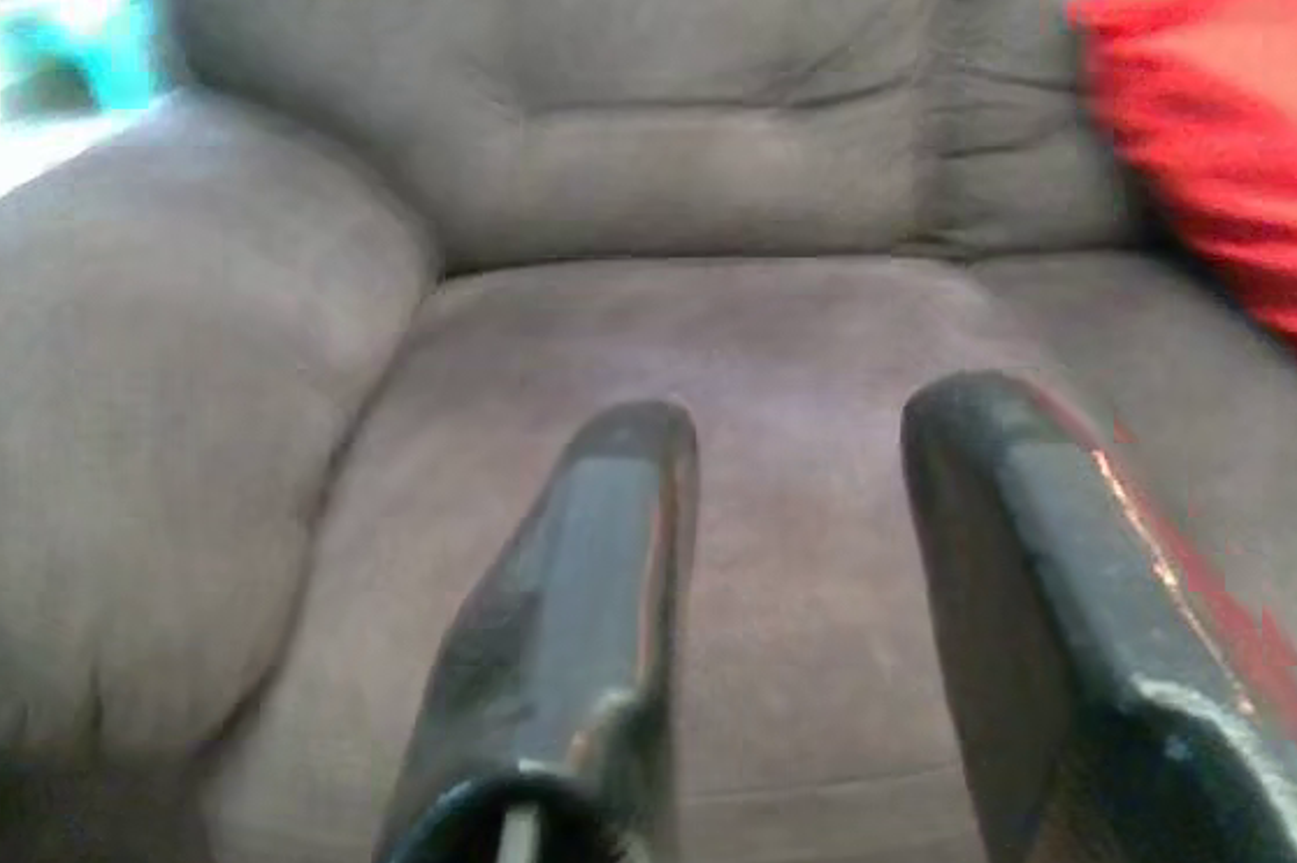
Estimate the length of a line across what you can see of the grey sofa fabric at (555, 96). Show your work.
Actual size ≈ 58.0 cm
Opposite edges: (249, 96), (929, 96)
Apparent size = 929 - 249 = 680 px
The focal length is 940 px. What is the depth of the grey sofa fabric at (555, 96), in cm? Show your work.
Distance = focal length × actual size / apparent size = 940 × 58.0 / 680 = 80.2 cm
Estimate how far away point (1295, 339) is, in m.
0.609
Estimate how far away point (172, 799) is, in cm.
41.7
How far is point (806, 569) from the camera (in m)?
0.475
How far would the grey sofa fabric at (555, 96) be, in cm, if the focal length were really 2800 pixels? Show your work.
Distance = focal length × actual size / apparent size = 2800 × 58.0 / 680 = 238.8 cm
